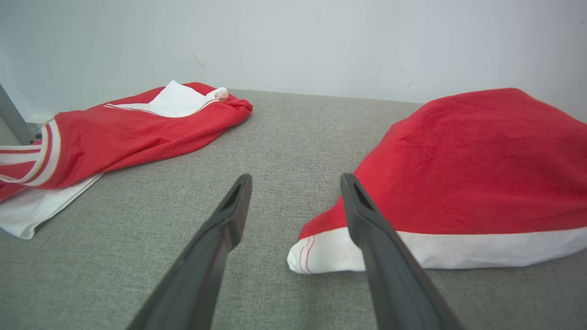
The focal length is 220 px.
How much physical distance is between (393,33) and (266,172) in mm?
500

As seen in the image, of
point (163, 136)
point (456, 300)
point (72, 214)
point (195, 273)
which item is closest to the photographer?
point (195, 273)

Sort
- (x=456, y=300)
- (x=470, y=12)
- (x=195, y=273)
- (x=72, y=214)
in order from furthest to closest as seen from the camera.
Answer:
1. (x=470, y=12)
2. (x=72, y=214)
3. (x=456, y=300)
4. (x=195, y=273)

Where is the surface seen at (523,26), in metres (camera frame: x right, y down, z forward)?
(0.525, -0.342, 0.469)

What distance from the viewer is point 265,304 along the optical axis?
0.467 ft

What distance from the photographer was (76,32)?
53.2 cm

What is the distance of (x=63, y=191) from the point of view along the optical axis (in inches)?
7.64

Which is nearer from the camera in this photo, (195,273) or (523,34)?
(195,273)

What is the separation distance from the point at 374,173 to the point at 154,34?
0.64 meters

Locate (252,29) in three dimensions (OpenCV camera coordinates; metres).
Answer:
(-0.097, -0.344, 0.517)

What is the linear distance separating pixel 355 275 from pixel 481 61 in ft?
2.14

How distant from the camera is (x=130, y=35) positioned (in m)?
0.53

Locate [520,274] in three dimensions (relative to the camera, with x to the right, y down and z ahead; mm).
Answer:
(168, 73, 155)

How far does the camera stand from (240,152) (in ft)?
0.81

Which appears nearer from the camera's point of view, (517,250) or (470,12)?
(517,250)

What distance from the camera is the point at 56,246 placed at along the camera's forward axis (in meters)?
0.16

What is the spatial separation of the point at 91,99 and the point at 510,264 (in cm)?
94.5

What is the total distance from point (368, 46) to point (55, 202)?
2.004 ft

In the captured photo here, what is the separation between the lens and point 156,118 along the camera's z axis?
26.9 centimetres

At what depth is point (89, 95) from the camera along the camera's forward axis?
62.6 cm

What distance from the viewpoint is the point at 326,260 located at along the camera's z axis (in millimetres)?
140

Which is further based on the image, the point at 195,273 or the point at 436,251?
the point at 436,251

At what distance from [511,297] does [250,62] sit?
2.009 ft
